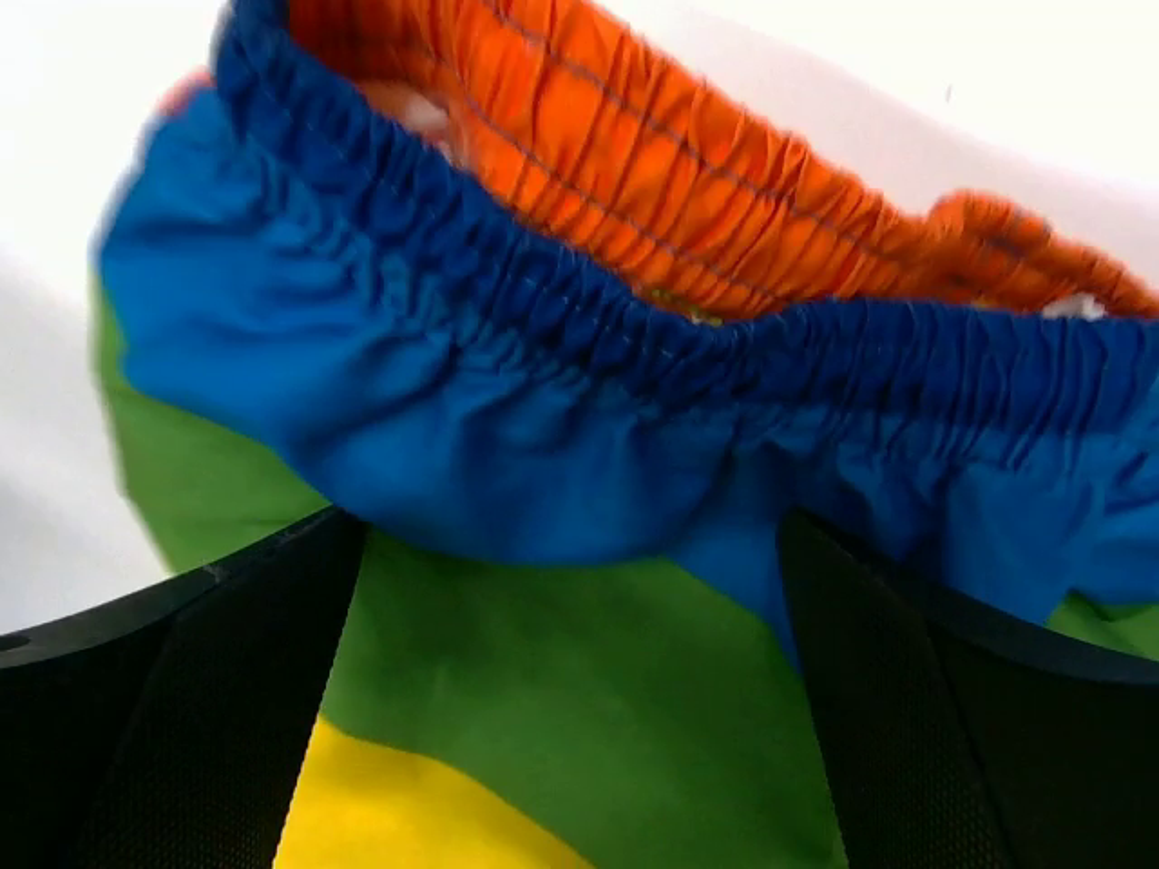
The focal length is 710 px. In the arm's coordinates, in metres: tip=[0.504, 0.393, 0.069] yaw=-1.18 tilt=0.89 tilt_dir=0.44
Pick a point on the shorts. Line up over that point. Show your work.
Shorts: at (544, 362)
Where the gripper would land: (563, 523)
Gap right in the image ≈ -0.001 m
Gap up in the image ≈ 0.032 m
Image right, in the arm's axes = (cos(yaw), sin(yaw)) = (cos(-1.18), sin(-1.18)) = (0.381, -0.925)
Image up, in the arm's axes = (-sin(yaw), cos(yaw)) = (0.925, 0.381)
Move = gap right × image right + gap up × image up = -0.001 × (0.381, -0.925) + 0.032 × (0.925, 0.381) = (0.029, 0.013) m
Goal = tip + move = (0.504, 0.393) + (0.029, 0.013) = (0.533, 0.406) m
Length of the move = √(0.029² + 0.013²) = 0.032 m
Already lined up (within 0.02 m)? 0.032 ≥ 0.02, so no
